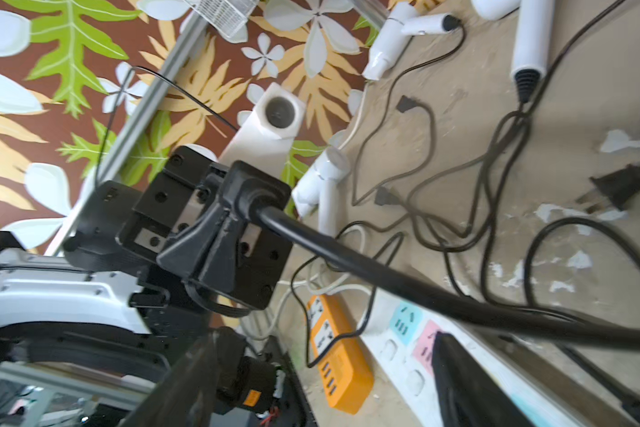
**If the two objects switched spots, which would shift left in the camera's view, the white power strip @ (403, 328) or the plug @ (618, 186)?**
The plug

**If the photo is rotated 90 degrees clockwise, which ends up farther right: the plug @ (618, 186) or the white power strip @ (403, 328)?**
The plug

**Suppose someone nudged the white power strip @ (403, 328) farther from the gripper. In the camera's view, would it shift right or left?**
Right

